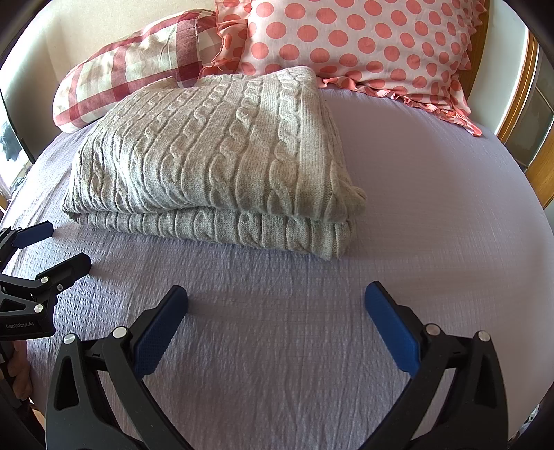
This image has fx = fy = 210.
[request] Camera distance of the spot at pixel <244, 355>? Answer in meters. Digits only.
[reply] 0.101
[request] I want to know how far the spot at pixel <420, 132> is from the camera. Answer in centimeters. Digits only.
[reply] 22.7
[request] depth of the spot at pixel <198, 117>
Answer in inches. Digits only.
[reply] 4.9
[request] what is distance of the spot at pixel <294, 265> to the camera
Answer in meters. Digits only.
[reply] 0.131
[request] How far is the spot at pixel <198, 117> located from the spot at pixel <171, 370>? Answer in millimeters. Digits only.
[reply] 160
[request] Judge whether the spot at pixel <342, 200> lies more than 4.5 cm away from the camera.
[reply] Yes.
